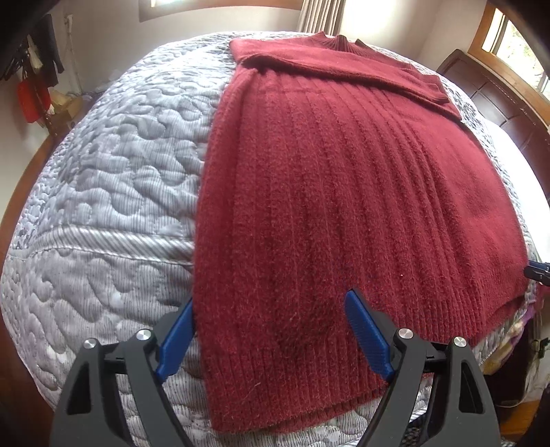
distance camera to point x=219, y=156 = 5.1 in
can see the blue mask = no
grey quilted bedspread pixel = x=113, y=179
